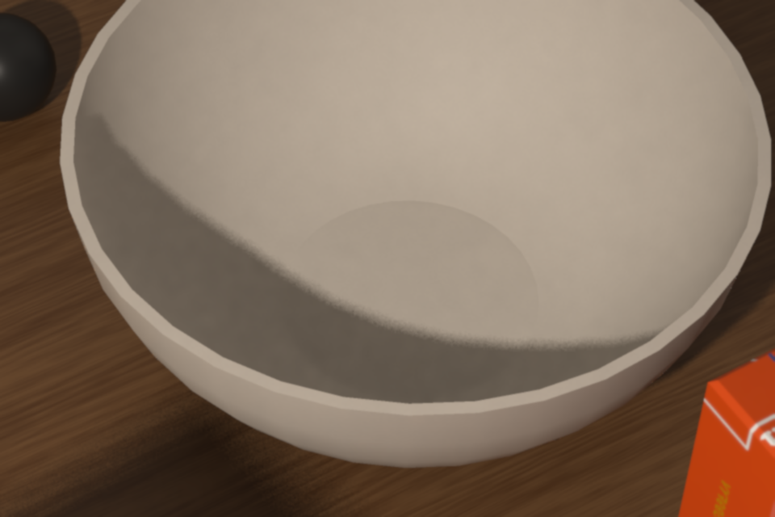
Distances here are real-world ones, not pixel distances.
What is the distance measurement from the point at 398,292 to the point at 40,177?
104 mm

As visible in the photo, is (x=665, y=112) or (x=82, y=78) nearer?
(x=82, y=78)

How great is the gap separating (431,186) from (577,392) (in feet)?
0.421

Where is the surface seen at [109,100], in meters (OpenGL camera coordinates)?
(-0.067, 0.038, -0.513)

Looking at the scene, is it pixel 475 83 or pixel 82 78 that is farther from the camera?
pixel 475 83

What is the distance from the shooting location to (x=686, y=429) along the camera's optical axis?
0.517m

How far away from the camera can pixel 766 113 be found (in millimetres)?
587

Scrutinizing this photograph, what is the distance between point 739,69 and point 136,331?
0.512 feet

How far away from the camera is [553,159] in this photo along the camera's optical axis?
554mm

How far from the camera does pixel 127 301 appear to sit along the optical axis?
17.93 inches

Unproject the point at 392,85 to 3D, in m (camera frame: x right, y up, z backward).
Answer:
(0.001, 0.046, -0.563)

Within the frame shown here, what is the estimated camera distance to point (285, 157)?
0.556 m

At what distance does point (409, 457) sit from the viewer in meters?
0.458

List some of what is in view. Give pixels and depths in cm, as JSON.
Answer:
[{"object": "bowl", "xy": [416, 208], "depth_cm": 55.6}]

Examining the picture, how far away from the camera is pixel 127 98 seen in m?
0.520

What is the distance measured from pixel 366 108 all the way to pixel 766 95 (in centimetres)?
11.4

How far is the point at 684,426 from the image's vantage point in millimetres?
517
